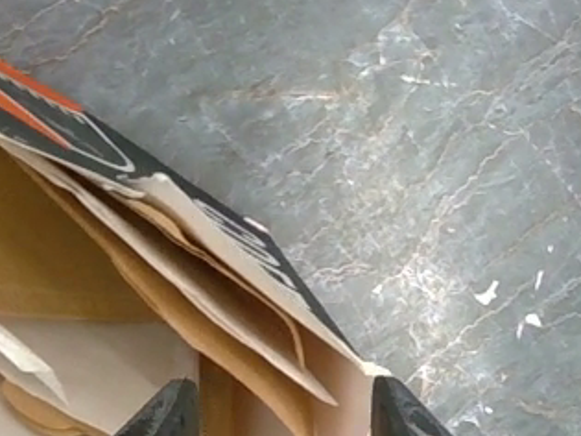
**Question:** Which is farther away in this picture, the surface at (233,340) or the surface at (541,17)? Return JSON.
**Answer:** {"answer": "surface at (541,17)"}

**Question:** So how far away from us is the surface at (369,183) in this picture, in cm? Return JSON.
**Answer:** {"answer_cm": 29.5}

**Question:** Based on this photo, what's the distance between the surface at (369,183) and the surface at (379,6), in cm? Return JSON.
**Answer:** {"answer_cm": 6.1}

